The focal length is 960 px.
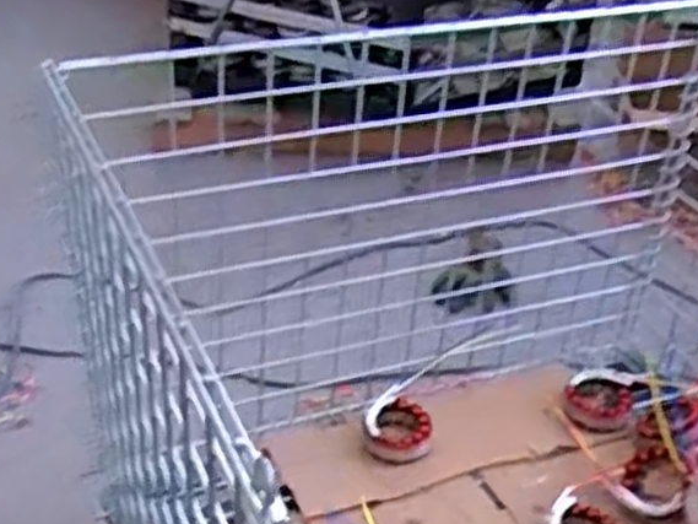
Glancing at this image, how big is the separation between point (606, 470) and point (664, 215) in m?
0.349

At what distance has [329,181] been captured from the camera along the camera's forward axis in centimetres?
104.4

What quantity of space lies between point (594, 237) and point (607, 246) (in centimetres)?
2.9

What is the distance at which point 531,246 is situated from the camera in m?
1.218

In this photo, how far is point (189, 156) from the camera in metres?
0.947

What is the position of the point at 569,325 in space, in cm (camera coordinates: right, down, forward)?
(29.8, 8.7, 131.7)

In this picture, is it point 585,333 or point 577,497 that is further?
point 585,333

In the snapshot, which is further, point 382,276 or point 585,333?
point 585,333

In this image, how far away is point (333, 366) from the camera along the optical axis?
46.72 inches

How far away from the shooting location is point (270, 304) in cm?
110.6

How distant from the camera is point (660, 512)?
1067 mm

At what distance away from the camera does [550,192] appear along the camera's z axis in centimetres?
118.5

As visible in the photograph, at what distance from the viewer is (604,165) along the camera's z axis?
1192mm

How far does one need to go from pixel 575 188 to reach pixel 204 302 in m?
0.477

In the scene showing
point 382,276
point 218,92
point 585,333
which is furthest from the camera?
point 585,333

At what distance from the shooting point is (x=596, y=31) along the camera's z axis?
42.30 inches

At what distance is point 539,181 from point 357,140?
26.4 centimetres

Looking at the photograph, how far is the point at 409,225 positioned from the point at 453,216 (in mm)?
58

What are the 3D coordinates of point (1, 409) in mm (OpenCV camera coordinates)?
(-503, 213, 1367)

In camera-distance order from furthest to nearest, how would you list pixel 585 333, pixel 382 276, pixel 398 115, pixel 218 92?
1. pixel 585 333
2. pixel 382 276
3. pixel 398 115
4. pixel 218 92

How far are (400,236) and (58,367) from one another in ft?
2.058

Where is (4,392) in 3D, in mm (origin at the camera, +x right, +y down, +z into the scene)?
(-509, 191, 1394)

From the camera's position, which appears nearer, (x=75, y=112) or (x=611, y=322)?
(x=75, y=112)
